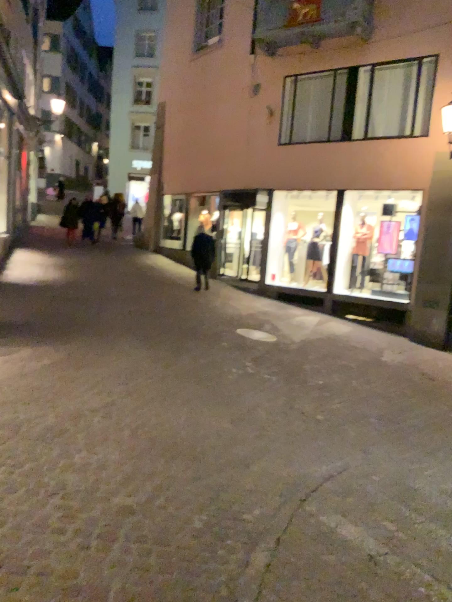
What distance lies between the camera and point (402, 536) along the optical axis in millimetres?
2889

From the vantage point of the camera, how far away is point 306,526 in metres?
2.81

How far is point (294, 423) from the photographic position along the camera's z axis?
472cm

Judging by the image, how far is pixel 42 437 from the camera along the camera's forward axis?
132 inches

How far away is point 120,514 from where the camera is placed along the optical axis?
257cm

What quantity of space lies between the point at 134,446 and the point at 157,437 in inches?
10.8

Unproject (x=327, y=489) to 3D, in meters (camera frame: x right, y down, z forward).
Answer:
(0.69, 1.31, 3.42)

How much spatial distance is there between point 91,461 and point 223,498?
33.2 inches

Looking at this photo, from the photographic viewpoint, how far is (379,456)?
4.39 m

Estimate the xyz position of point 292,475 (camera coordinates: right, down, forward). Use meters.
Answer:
(0.47, 1.27, 3.55)

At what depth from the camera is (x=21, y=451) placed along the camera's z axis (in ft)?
10.2

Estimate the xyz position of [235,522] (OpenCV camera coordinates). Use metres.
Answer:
(0.06, 1.22, 2.72)

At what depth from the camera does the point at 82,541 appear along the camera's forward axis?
2295 mm

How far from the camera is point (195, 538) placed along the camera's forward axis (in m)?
2.49
